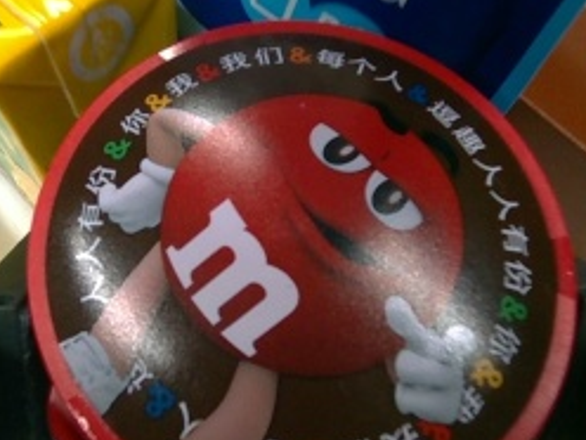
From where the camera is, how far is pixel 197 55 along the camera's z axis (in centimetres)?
6.1

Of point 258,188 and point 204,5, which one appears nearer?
point 258,188

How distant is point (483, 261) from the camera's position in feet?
0.185

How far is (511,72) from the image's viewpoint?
7.8 cm

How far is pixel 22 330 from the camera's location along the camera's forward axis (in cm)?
5.6

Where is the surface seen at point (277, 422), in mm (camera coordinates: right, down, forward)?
(-2, 18, 48)

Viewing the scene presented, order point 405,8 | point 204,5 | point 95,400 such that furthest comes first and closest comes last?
point 204,5, point 405,8, point 95,400

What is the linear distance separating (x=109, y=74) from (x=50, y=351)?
6.5 centimetres

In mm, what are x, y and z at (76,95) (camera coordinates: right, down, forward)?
(-41, -24, 92)

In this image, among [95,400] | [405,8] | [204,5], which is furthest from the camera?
[204,5]

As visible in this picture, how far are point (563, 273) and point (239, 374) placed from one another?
3.5 centimetres

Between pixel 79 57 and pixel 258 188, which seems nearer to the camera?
pixel 258 188

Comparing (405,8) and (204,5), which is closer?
(405,8)

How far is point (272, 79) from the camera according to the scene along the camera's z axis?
0.060m

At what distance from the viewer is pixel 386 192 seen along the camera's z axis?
0.186 ft

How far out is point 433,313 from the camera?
2.10 inches

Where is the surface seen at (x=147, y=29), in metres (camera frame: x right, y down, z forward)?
(-0.029, -0.037, 0.097)

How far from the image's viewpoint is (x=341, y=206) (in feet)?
0.180

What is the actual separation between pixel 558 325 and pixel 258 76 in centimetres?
4.1

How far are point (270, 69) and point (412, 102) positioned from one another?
0.017 meters

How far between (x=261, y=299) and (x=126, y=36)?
0.219 ft

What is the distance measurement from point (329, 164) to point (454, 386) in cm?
2.5

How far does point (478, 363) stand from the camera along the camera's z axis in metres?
0.053
